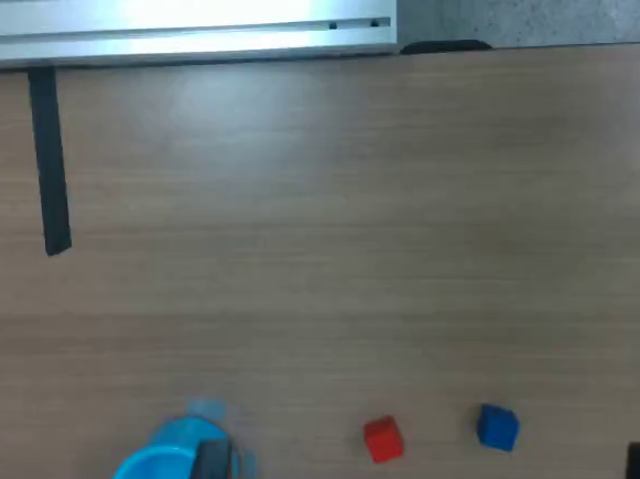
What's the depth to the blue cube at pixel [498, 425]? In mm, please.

Estimated at 548 mm.

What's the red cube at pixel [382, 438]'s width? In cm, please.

Around 3.0 cm across.

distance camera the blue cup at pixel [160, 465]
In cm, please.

About 60.0 cm from the camera.

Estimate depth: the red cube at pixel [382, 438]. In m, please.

Roughly 0.559 m from the viewpoint.

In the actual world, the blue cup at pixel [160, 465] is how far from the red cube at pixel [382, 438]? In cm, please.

I get 19.9 cm.

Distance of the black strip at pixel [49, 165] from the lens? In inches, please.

The depth is 22.7 in.

